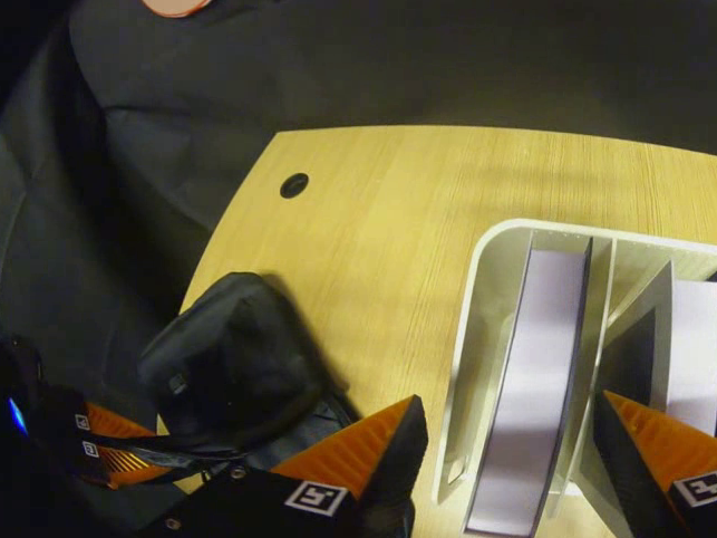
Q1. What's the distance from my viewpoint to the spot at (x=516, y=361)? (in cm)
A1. I'd estimate 12.8 cm.

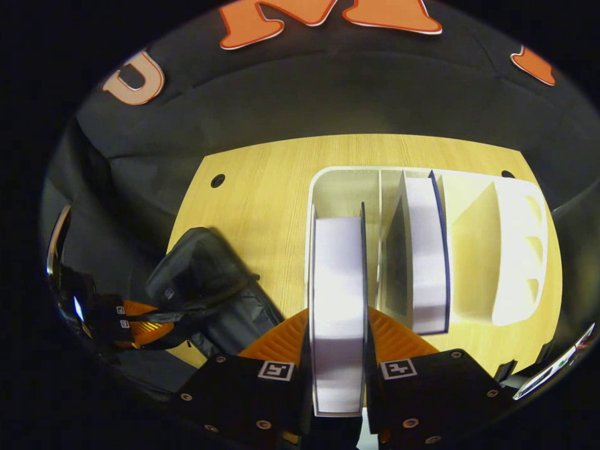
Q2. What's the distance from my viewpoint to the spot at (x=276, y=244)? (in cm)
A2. I'd estimate 41.6 cm.

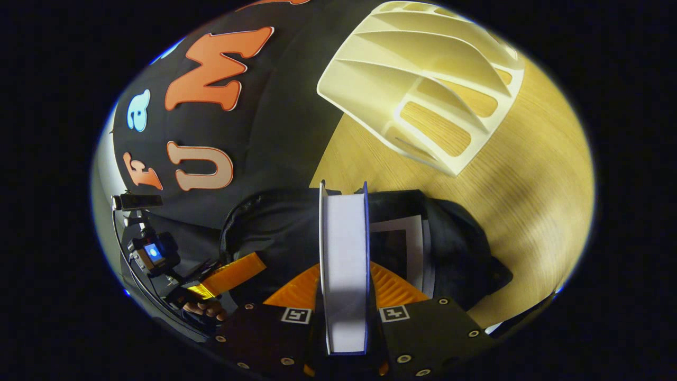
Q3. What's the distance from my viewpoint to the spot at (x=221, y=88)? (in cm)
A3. I'd estimate 30.5 cm.

